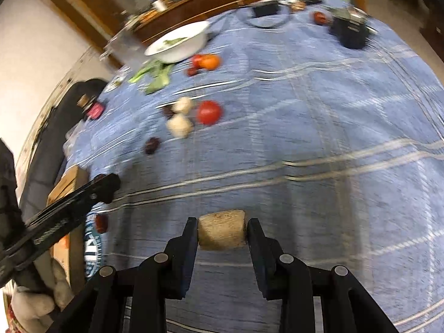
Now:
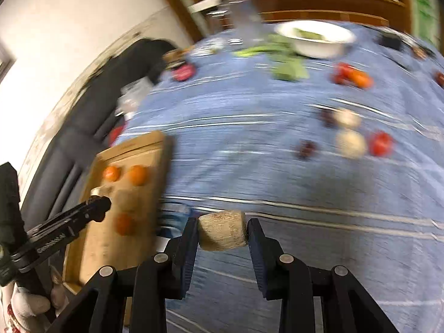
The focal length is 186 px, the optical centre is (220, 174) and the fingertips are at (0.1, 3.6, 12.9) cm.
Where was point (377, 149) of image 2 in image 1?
[202, 119]
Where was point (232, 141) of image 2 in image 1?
[112, 157]
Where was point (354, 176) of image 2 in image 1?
[186, 151]
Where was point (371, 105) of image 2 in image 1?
[211, 82]
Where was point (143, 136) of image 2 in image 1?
[68, 173]
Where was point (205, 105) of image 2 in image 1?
[105, 135]
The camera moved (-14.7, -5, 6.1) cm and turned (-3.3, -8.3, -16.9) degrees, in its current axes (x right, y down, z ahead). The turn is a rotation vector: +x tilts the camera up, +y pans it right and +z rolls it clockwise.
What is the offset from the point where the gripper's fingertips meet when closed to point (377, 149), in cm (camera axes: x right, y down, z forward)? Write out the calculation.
Same point in image 1: (202, 119)
Lens distortion: too large to triangulate
Estimated depth ≈ 15.4 cm
Right of the camera ≈ 17.9 cm
Down from the camera ≈ -2.8 cm
Offset = (right, down, depth) - fingertips = (17.9, -2.8, 15.4) - (0.1, 3.6, 12.9) = (17.8, -6.4, 2.5) cm
Would the fingertips close on that exact spot? no
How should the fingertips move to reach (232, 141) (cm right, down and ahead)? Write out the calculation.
Same point in image 1: (112, 157)
Lens distortion: too large to triangulate
Estimated depth ≈ 26.6 cm
Right of the camera = (x - centre x) × depth / focal length = (232 - 220) × 26.6 / 186 = 1.7 cm
Down from the camera = (y - centre y) × depth / focal length = (141 - 174) × 26.6 / 186 = -4.7 cm
Offset = (right, down, depth) - fingertips = (1.7, -4.7, 26.6) - (0.1, 3.6, 12.9) = (1.6, -8.3, 13.7) cm
Would the fingertips close on that exact spot? no
